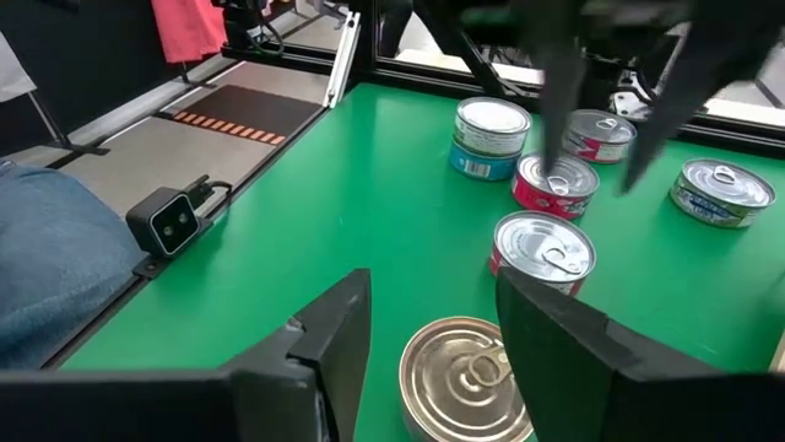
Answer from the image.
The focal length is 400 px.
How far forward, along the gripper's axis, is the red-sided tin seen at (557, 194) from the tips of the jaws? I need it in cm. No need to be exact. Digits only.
29

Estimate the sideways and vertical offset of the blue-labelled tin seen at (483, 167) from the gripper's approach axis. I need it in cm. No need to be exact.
10 right, 5 down

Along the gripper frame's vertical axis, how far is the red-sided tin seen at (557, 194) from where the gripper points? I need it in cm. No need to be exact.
6 down

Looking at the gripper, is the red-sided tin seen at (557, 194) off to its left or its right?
right

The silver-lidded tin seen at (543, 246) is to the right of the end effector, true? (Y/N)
Y

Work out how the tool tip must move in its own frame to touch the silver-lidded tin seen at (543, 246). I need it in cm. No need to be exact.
12 right, 9 down, 22 forward

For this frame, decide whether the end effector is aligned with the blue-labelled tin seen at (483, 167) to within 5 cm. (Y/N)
N

